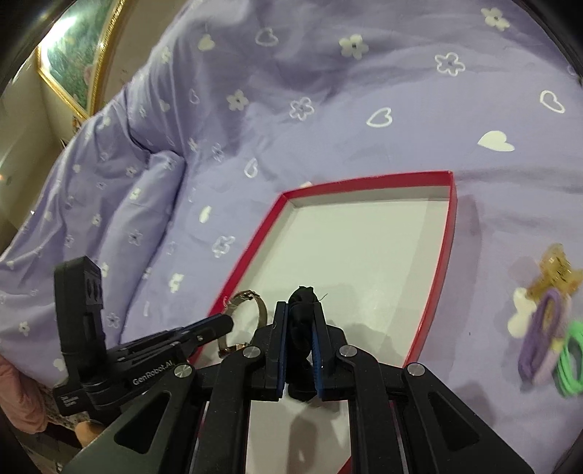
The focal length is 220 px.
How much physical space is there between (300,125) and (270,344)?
33.1cm

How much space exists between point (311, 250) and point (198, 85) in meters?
0.438

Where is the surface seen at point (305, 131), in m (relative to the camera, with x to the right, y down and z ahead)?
(0.014, -0.181, 0.307)

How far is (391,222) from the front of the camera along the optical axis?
18.0 cm

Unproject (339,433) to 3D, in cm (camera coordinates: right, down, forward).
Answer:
(2.8, 12.0, 10.9)

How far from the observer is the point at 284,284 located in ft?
0.743

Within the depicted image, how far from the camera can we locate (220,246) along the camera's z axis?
338 millimetres

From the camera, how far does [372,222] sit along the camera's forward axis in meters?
0.194

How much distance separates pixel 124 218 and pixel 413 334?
715mm

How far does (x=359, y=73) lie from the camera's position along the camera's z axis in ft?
0.795

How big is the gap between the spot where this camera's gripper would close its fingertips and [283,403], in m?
0.086

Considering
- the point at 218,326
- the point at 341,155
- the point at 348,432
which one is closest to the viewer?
the point at 348,432

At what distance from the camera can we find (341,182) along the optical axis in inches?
8.40

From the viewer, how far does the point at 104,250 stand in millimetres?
496

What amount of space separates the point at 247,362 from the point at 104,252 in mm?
706

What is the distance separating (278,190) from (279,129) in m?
0.119

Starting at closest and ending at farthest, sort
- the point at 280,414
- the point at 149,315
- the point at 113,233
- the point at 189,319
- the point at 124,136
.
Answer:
the point at 280,414, the point at 189,319, the point at 149,315, the point at 113,233, the point at 124,136

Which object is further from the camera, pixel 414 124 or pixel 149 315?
pixel 149 315

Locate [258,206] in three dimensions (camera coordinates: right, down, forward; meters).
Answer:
(-0.057, -0.066, 0.330)

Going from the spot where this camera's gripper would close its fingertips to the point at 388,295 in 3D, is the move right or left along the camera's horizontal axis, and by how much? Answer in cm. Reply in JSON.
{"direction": "right", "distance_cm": 6.5}

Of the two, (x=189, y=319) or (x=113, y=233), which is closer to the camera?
(x=189, y=319)

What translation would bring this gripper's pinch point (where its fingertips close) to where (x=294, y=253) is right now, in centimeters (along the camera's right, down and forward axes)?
(-0.3, -3.4, 11.5)

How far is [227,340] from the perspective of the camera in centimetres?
23.2

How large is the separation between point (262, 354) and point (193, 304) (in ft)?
0.911

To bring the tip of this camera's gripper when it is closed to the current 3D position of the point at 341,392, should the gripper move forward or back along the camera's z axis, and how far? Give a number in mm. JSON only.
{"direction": "back", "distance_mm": 68}

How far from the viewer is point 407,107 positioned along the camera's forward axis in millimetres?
202

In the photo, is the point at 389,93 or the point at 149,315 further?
the point at 149,315
